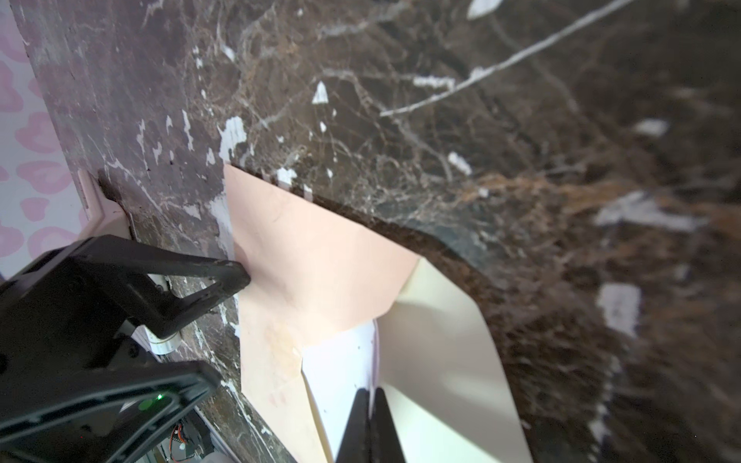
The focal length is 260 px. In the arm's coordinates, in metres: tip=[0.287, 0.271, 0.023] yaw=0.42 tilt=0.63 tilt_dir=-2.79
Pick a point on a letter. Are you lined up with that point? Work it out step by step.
Letter: pixel (340, 361)
Where the gripper would land, going straight down: (376, 366)
Gap right in the picture ≈ -0.019 m
Gap up in the picture ≈ -0.010 m
Picture right, in the arm's axes = (cos(yaw), sin(yaw)) = (cos(0.42), sin(0.42)) = (0.913, 0.408)
Picture up, in the arm's axes = (-sin(yaw), cos(yaw)) = (-0.408, 0.913)
Move = gap right × picture right + gap up × picture up = -0.019 × (0.913, 0.408) + (-0.010) × (-0.408, 0.913) = (-0.013, -0.017) m
New position = tip + move = (0.287, 0.271) + (-0.013, -0.017) = (0.274, 0.254) m
Length of the move = √((-0.013)² + (-0.017)²) = 0.021 m
Lined up (within 0.02 m)? 0.021 ≥ 0.02, so no
